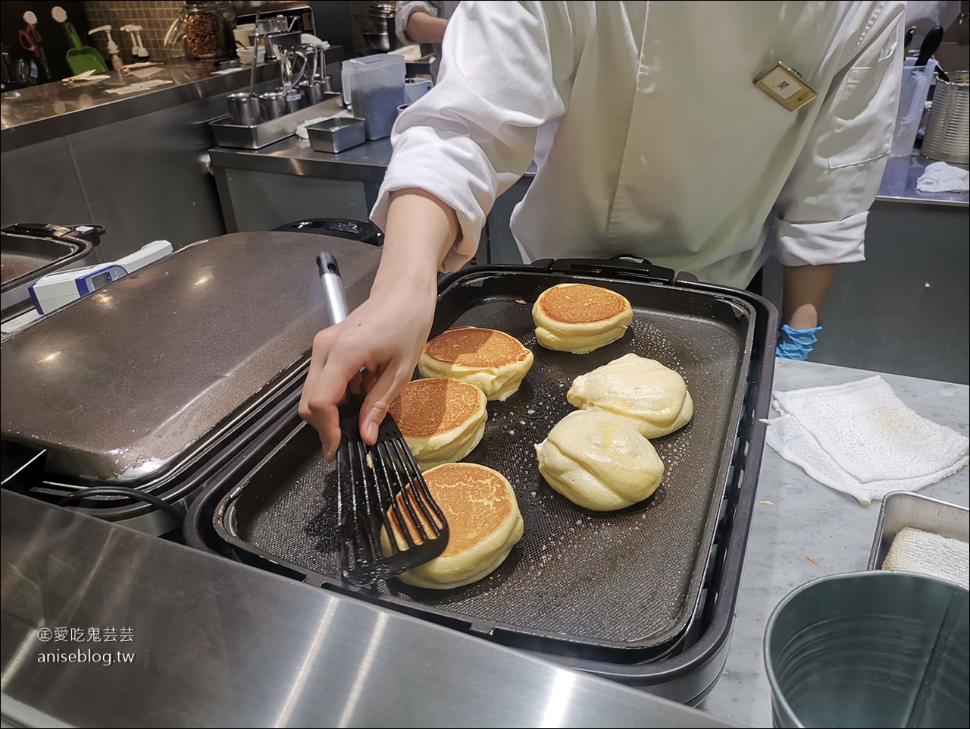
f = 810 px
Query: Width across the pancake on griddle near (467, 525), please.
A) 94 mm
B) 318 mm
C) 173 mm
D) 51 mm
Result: A) 94 mm
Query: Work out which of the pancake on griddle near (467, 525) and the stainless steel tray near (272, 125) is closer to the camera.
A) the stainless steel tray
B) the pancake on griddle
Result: B) the pancake on griddle
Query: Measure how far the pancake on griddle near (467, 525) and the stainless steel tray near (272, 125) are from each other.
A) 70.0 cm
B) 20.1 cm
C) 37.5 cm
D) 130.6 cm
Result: D) 130.6 cm
